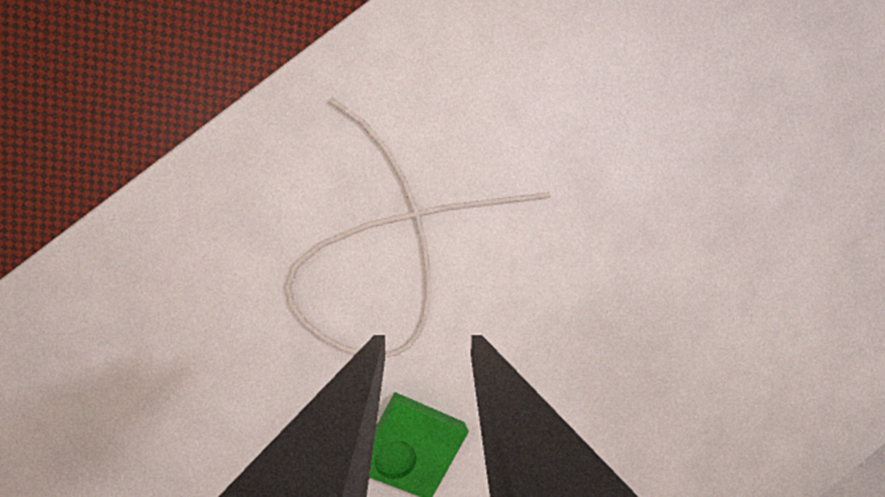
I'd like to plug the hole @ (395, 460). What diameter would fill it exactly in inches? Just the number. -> 1.4
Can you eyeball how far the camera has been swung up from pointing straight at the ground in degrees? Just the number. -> 13
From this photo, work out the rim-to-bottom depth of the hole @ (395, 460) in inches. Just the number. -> 0.3
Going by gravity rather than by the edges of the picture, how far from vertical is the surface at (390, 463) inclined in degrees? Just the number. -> 90
